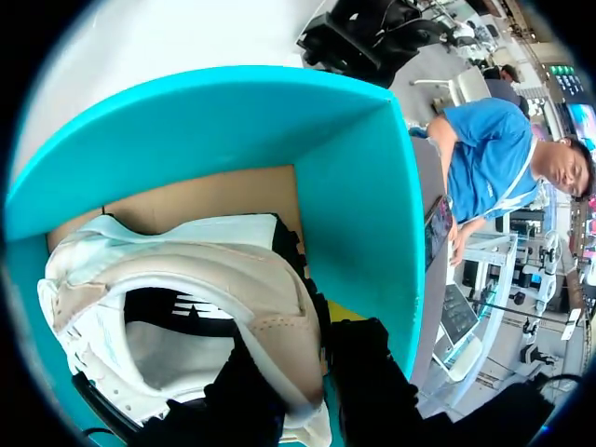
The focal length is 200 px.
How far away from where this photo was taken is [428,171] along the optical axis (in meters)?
0.304

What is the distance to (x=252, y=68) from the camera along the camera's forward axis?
0.154 feet

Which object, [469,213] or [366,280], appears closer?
[366,280]

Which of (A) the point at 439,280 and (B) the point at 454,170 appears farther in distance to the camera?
(B) the point at 454,170

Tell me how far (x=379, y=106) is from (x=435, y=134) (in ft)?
1.887

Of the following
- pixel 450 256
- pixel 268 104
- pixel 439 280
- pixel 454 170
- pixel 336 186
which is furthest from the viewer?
pixel 450 256

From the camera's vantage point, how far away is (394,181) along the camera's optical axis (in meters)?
0.082

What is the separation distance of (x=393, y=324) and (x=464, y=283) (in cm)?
281.1

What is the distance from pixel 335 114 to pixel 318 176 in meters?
0.065

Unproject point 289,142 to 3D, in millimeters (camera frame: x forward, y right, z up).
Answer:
(121, -15, 57)

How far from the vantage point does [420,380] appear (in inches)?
15.15

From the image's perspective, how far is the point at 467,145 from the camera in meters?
0.438

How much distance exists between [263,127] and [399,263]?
9.7 centimetres

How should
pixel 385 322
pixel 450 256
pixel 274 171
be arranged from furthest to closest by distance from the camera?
pixel 450 256 → pixel 274 171 → pixel 385 322

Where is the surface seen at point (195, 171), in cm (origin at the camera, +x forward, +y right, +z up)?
(13.5, -9.5, 4.7)

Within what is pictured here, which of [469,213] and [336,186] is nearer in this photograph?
[336,186]

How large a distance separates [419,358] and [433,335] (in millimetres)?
68

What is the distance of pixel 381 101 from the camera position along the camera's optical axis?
70mm

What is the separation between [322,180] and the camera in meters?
0.143

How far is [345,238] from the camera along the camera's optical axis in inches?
5.20

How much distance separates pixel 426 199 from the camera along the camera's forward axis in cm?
30.0

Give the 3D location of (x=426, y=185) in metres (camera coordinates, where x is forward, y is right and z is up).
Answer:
(0.300, 0.205, 0.077)

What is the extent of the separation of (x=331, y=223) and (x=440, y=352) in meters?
3.243
